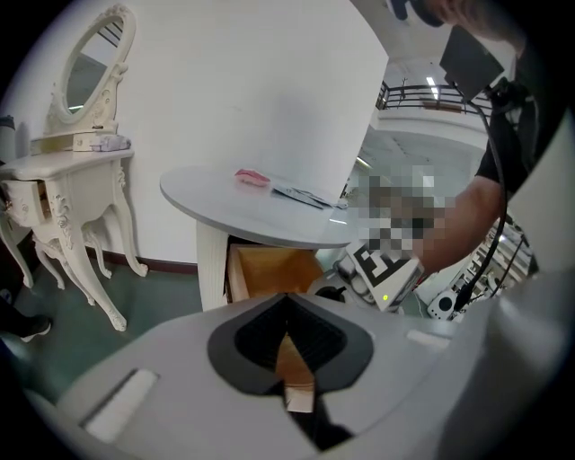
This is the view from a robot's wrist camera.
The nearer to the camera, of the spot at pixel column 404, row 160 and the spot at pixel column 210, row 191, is the spot at pixel column 210, row 191.
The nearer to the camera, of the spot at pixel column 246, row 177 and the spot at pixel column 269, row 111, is the spot at pixel column 246, row 177.
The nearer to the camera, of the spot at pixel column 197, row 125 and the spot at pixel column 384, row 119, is the spot at pixel column 197, row 125.
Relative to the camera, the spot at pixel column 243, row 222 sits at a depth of 153 millimeters.
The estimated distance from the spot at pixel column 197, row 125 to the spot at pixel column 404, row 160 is 4987 millimeters.
